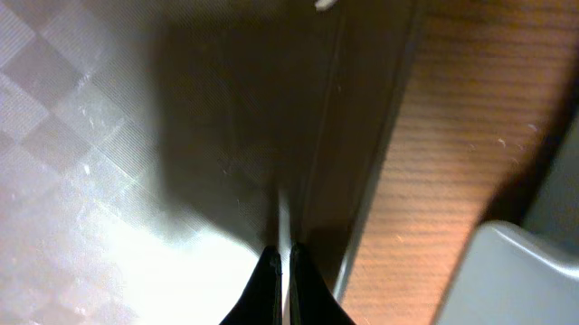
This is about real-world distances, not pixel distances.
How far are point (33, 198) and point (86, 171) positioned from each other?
1.7 centimetres

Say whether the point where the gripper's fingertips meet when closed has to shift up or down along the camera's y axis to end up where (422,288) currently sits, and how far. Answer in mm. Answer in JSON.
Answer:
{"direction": "down", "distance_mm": 18}

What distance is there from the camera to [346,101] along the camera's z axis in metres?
0.082

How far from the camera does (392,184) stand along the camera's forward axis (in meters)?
0.098

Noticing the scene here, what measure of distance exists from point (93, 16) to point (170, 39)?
0.017m

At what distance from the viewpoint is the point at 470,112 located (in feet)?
0.297

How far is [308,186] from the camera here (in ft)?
0.298

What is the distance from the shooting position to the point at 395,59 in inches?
3.17

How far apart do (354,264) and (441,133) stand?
0.182 feet

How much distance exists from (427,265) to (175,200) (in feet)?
0.320

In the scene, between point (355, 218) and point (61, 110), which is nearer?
point (61, 110)

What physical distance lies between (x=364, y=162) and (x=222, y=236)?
5.0 centimetres

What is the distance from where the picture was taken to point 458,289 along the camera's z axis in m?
0.119

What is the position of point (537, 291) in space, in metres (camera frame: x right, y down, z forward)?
(0.077, 0.040, 0.090)

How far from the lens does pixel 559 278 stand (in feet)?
0.279

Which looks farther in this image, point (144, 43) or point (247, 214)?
point (247, 214)

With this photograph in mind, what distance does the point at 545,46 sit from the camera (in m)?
0.085

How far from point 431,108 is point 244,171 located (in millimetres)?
59

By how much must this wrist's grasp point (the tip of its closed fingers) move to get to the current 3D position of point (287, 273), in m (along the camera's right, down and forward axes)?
(0.000, 0.005, 0.008)

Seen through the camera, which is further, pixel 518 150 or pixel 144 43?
pixel 518 150

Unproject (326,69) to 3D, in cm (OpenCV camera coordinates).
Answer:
(1.0, -2.4, 7.8)

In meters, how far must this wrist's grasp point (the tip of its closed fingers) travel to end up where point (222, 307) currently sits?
0.032

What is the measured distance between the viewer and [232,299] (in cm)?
10.5

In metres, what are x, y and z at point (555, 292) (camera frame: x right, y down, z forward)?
(0.079, 0.039, 0.086)

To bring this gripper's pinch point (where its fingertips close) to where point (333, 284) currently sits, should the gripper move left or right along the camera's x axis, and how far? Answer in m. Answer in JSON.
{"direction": "right", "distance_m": 0.018}
